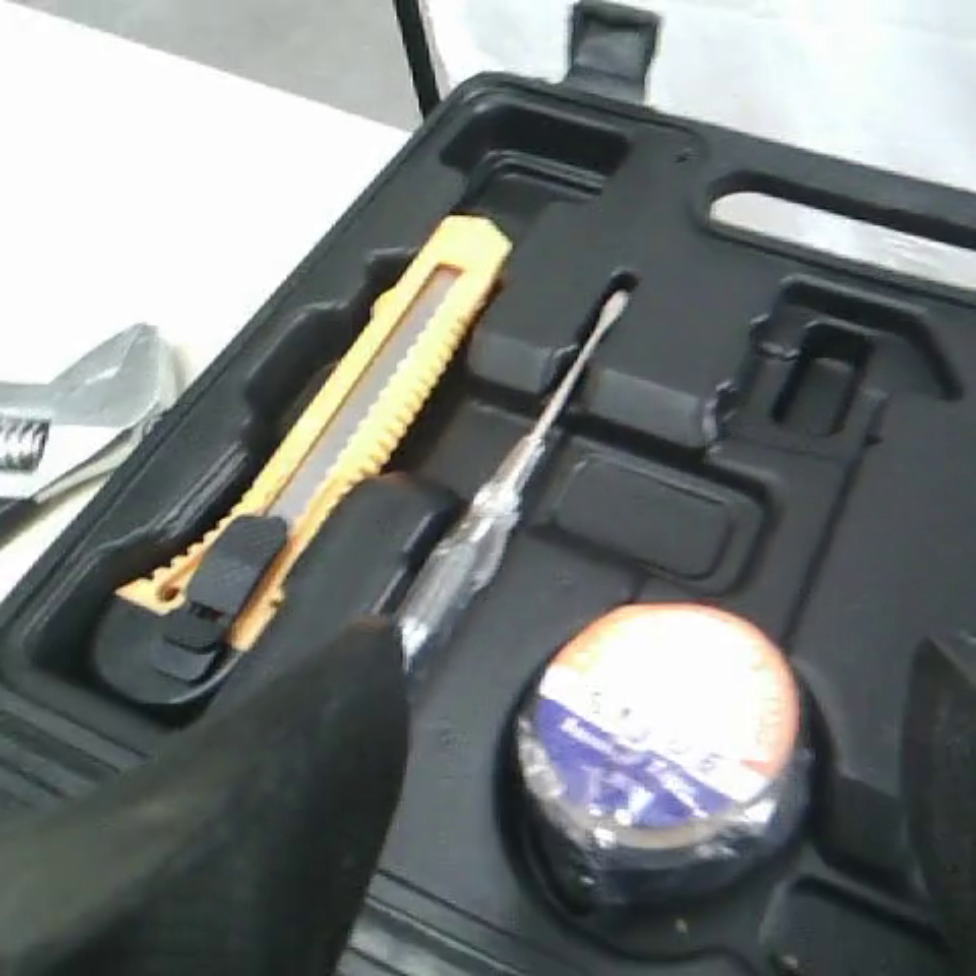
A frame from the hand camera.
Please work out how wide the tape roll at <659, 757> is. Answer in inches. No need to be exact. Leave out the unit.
2

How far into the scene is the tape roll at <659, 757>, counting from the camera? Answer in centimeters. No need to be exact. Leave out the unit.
18

